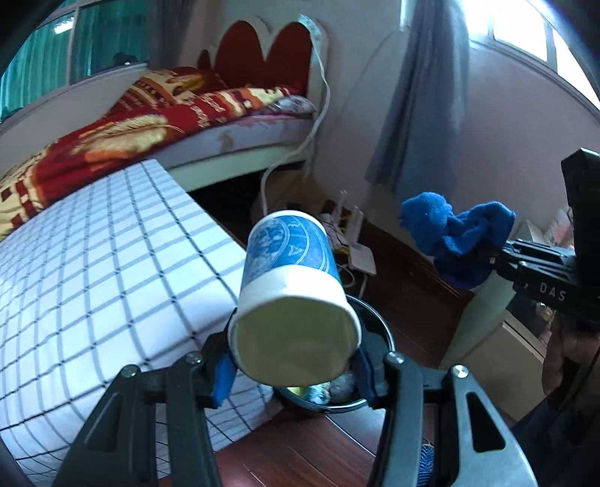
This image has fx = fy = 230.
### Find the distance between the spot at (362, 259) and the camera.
86.1 centimeters

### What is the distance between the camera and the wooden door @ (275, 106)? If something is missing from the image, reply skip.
skip

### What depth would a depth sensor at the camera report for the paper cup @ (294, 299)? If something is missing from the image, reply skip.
7.6 centimeters

